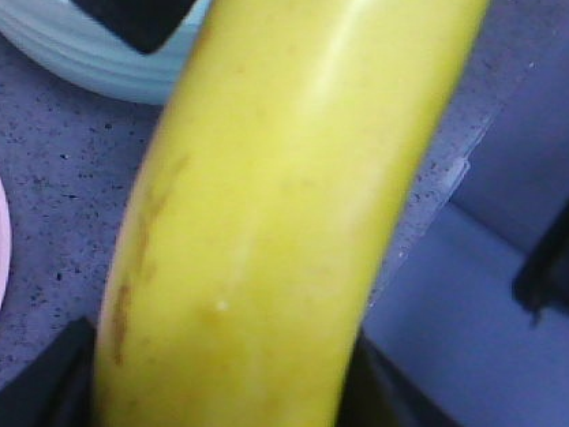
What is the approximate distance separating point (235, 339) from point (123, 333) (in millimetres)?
17

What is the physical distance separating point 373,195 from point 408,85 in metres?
0.02

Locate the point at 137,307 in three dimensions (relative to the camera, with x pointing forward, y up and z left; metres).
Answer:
(0.089, -0.013, 0.020)

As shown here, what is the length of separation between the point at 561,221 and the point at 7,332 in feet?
0.74

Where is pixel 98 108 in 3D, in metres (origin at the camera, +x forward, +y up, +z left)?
(0.315, 0.050, 0.089)

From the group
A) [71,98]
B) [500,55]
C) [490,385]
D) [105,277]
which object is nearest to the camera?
[105,277]

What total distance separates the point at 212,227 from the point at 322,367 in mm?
25

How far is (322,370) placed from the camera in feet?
0.30

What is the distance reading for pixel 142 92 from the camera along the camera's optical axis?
262 mm

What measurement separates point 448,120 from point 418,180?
48 mm

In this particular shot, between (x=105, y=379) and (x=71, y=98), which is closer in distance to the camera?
(x=105, y=379)

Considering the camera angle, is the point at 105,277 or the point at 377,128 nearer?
the point at 377,128

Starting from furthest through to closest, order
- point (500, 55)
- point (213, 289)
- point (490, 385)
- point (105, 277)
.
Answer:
point (490, 385), point (500, 55), point (105, 277), point (213, 289)

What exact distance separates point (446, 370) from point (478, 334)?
0.346ft

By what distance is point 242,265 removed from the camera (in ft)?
0.28

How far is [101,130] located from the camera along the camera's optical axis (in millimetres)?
309

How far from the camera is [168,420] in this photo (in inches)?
3.45

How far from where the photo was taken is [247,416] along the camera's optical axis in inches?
3.46

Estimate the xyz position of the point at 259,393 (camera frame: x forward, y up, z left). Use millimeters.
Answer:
(88, -24, 3)

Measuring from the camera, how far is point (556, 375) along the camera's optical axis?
1295 mm

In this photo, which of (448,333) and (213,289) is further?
(448,333)

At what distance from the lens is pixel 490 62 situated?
0.41 m

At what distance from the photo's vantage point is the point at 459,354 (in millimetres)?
1257
